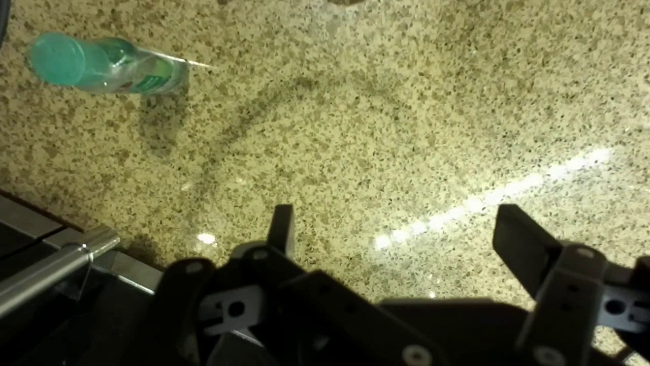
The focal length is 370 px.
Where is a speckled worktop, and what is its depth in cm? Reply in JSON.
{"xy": [355, 142], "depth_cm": 28.7}
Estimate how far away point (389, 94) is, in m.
0.279
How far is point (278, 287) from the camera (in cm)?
9.6
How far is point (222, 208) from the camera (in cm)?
30.2
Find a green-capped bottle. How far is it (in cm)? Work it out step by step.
Position in the image: (112, 63)
Opposite edges: (106, 92), (110, 37)
Size in pixels = sqrt((110 - 106)**2 + (92 - 37)**2) = 55 px
Actual size ~ 2.8 cm
Depth = focal length * actual size / size in pixels = 370 * 2.8 / 55 = 18.8 cm
